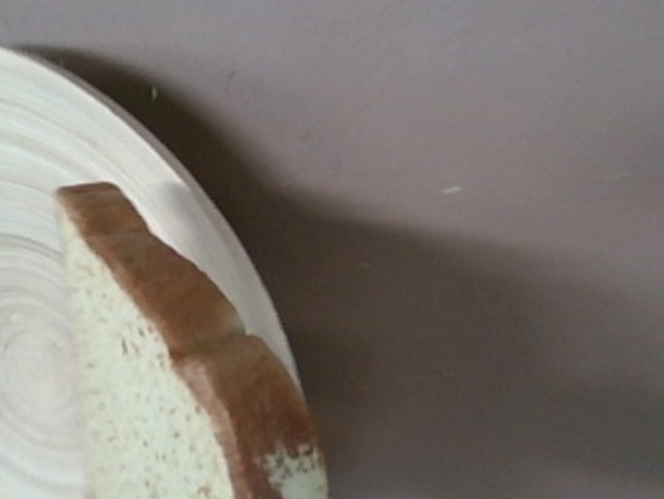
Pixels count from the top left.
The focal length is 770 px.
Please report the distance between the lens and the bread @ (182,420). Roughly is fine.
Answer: Its depth is about 142 millimetres.
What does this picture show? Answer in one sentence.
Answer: A slice of bread with a brown crust sits on a pale round plate, which rests on a plain greyish surface.
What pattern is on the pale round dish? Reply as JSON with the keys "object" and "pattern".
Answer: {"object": "pale round dish", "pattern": "concentric rings"}
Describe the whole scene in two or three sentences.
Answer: A pale, round plate is partly in view on the left, with a piece of bread on it that has a brown crust and a light, speckled face. The plate rests on a plain greyish-mauve surface with a few small light marks. A dark shadow spreads across the surface to the right of the plate.
